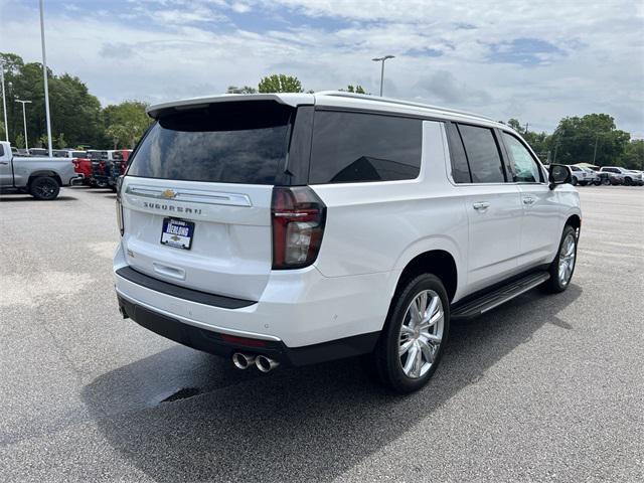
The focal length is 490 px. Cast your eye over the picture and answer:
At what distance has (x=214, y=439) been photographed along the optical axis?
2838 millimetres

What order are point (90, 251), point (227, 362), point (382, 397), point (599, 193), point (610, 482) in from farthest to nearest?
point (599, 193)
point (90, 251)
point (227, 362)
point (382, 397)
point (610, 482)

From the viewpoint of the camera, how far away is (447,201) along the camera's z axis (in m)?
3.49

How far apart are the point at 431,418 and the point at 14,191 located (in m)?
16.9

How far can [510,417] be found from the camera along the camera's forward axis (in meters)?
3.10

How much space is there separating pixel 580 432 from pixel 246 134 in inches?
104

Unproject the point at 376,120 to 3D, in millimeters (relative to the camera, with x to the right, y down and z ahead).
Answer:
(354, -782, 3166)

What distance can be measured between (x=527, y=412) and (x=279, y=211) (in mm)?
2087

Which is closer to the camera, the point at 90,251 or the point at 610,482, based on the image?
the point at 610,482

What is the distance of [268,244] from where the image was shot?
2566 mm

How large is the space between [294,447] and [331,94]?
205 cm

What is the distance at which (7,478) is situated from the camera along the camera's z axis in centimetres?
248

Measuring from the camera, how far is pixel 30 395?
331cm

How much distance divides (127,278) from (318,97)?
175 centimetres

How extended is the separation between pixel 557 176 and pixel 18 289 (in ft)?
20.8

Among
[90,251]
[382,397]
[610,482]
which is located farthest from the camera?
[90,251]

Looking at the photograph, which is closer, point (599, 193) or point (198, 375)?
point (198, 375)

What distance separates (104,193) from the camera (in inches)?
760

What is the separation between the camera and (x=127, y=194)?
341 centimetres

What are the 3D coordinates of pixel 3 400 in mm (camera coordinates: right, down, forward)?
(-2105, 1054, 3244)

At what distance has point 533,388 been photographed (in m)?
3.48

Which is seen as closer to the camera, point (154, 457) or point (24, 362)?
point (154, 457)

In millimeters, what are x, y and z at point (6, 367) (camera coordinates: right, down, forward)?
(-2395, 959, 3727)
